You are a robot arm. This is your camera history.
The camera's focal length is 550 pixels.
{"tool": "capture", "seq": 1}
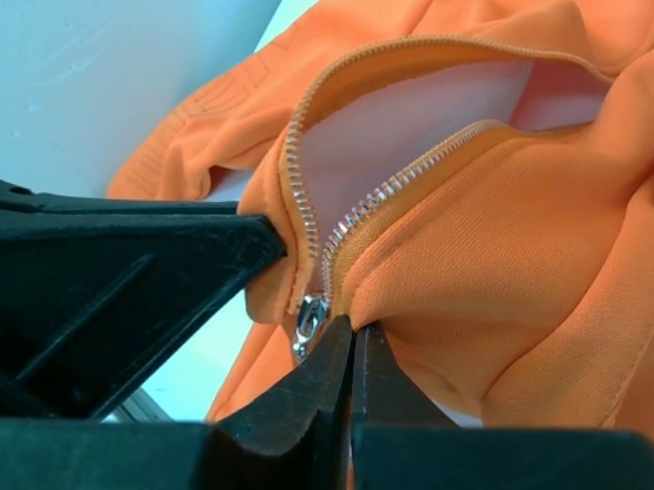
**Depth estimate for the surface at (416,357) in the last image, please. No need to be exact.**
I'd say 153 mm.

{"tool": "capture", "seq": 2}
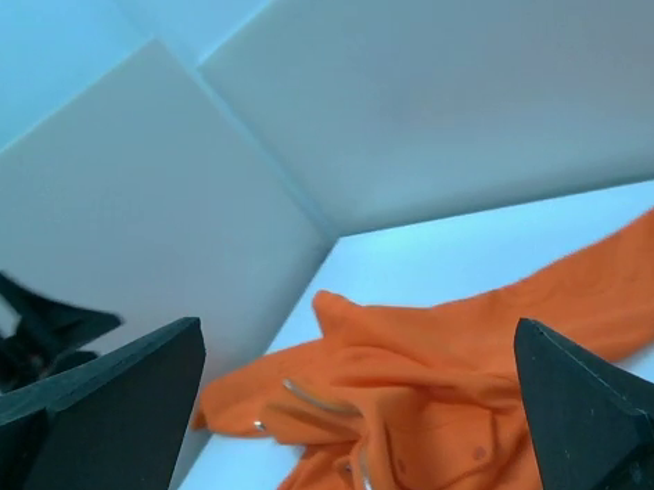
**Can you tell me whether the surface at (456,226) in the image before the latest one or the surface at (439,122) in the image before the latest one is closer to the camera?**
Going with the surface at (456,226) in the image before the latest one.

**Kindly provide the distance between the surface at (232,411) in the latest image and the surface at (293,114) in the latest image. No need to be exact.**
Just about 560 mm.

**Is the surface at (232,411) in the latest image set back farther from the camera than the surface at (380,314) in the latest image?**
Yes

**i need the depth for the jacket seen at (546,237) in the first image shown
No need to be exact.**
Close to 158 mm.

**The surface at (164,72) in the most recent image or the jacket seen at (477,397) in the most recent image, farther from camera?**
I think the surface at (164,72) in the most recent image.

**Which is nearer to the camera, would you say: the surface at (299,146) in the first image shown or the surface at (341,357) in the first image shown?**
That's the surface at (341,357) in the first image shown.

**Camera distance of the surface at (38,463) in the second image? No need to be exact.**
The depth is 82 mm.

